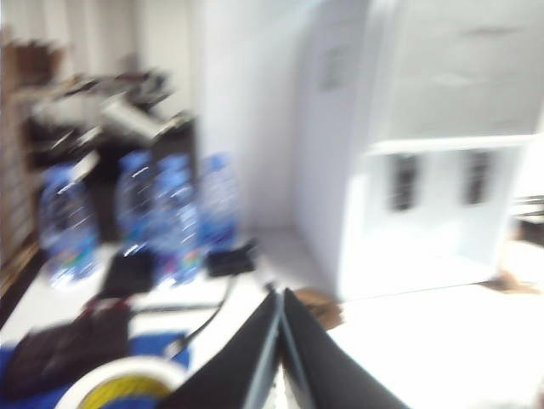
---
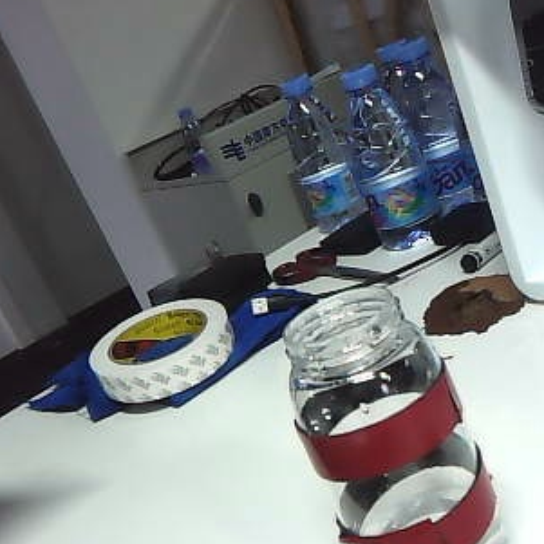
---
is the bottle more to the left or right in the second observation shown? right
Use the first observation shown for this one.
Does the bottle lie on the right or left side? left
